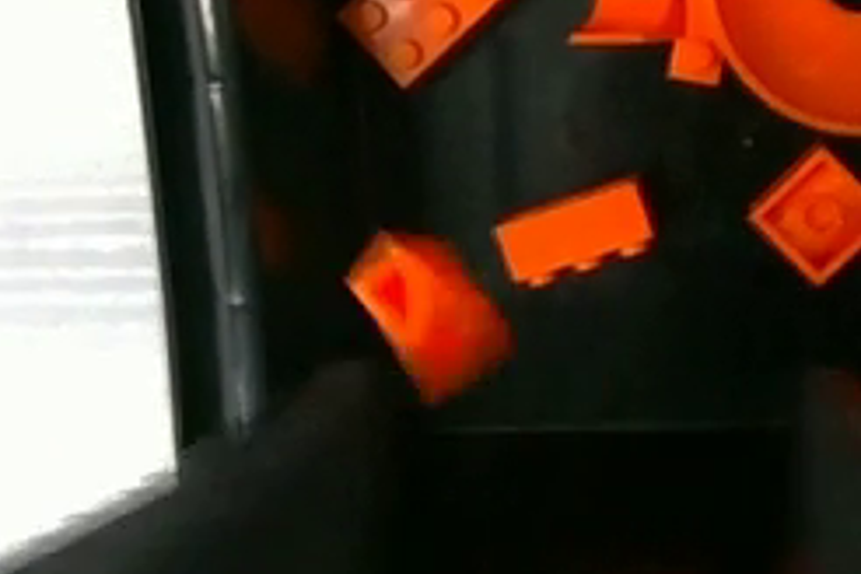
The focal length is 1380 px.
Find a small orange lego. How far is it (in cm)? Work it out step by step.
Pixel: (817, 215)
Opposite edges: (782, 253), (856, 179)
Apparent size = sqrt((856 - 782)^2 + (253 - 179)^2) = 105 px
Physical size ≈ 1.7 cm
Depth = focal length * physical size / apparent size = 1380 * 1.7 / 105 = 22.3 cm
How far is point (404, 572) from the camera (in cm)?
18.8
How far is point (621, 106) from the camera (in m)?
0.224
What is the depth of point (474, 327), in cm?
21.7
